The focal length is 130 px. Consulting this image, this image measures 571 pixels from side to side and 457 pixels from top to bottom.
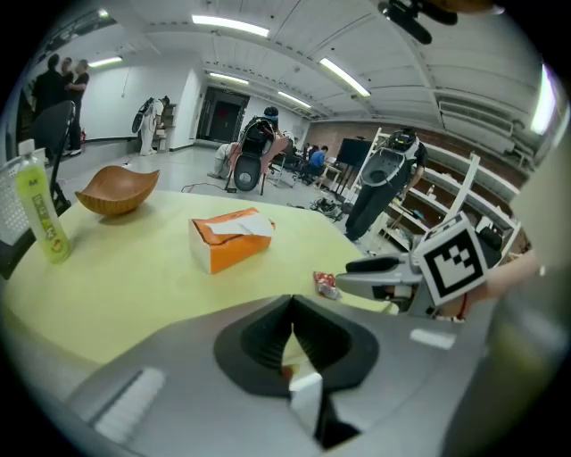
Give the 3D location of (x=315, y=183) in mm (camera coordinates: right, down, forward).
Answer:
(744, -1345, 3918)

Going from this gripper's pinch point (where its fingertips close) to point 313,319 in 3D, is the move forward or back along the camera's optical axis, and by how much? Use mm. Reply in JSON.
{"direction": "back", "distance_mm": 32}

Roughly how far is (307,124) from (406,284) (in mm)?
6358

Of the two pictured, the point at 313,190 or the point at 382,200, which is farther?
the point at 313,190

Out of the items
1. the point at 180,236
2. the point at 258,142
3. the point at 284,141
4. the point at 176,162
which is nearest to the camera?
the point at 180,236

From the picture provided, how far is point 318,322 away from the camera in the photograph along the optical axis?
0.07m

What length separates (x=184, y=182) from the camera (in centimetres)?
141.1

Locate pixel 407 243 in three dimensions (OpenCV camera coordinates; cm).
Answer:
(198.5, 26.2, 186.9)

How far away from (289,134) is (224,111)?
11.366 feet

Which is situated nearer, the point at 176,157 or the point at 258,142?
the point at 258,142

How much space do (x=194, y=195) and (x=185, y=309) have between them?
0.39m

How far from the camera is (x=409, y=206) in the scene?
7.137 ft

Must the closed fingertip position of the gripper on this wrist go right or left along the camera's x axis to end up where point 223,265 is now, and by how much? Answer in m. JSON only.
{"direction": "left", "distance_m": 0.127}

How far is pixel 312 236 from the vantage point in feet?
1.45

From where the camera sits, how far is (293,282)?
26.2 centimetres

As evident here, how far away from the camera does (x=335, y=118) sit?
4.03 m

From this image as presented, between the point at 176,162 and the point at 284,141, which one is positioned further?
the point at 176,162

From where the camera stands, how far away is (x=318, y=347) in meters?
0.07

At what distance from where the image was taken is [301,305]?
91 millimetres

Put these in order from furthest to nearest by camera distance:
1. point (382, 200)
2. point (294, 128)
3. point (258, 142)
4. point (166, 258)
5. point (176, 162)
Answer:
1. point (294, 128)
2. point (176, 162)
3. point (258, 142)
4. point (382, 200)
5. point (166, 258)

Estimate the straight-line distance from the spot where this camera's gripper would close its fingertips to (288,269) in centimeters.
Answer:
18.4

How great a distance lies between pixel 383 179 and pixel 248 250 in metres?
1.23

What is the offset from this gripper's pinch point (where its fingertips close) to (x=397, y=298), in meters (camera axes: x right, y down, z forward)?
(0.121, 0.033, 0.017)

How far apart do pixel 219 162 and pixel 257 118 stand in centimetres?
92.1

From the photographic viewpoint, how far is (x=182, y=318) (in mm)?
134

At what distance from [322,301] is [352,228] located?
1544 mm

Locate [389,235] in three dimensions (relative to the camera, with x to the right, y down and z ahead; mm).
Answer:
(1913, 142, 2274)
